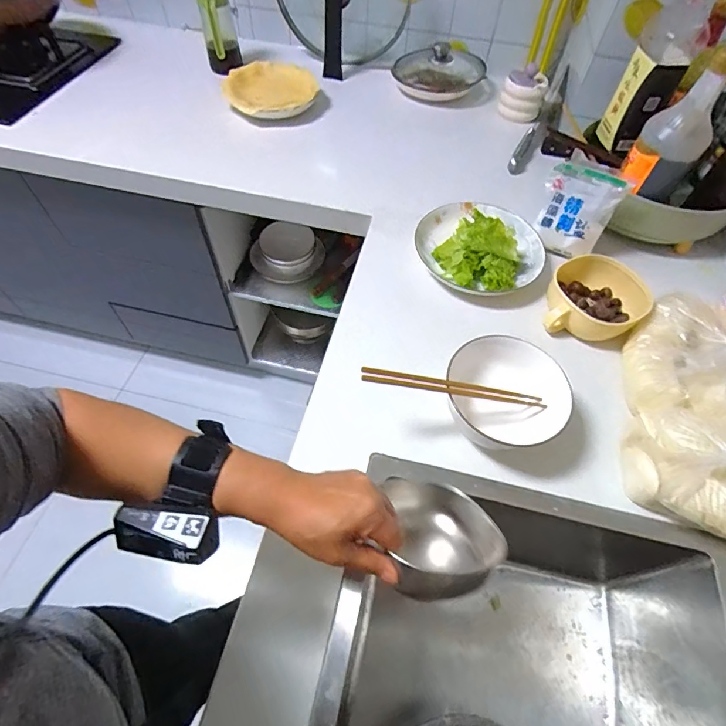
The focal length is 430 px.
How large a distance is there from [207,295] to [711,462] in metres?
1.04

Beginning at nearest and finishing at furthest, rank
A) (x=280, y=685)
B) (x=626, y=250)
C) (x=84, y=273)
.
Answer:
(x=280, y=685)
(x=626, y=250)
(x=84, y=273)

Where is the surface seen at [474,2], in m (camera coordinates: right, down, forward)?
(0.243, -0.789, 0.933)

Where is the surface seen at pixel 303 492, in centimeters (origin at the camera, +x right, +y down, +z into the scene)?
(-4.5, 9.9, 32.5)

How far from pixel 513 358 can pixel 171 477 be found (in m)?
0.40

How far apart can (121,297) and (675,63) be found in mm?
1305

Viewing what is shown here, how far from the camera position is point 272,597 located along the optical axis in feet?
1.36

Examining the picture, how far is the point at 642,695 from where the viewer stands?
0.51 meters

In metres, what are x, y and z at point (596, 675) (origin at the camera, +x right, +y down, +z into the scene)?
(0.307, 0.411, 0.562)

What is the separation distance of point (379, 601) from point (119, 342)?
3.784 ft

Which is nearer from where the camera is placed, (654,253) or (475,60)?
(654,253)

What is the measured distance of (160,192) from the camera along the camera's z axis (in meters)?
0.80

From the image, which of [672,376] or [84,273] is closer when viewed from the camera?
[672,376]

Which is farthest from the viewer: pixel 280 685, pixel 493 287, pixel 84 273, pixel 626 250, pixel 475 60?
pixel 84 273

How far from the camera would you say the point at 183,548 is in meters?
0.28

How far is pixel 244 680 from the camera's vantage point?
1.263 feet

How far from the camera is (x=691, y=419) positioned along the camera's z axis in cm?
49.1

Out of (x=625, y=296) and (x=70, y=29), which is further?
(x=70, y=29)

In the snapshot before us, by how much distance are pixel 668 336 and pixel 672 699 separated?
0.42 meters

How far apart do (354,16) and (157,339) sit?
1.03 metres

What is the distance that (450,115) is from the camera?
39.99 inches

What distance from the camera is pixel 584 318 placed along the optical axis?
1.917ft

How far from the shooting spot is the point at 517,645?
601 mm
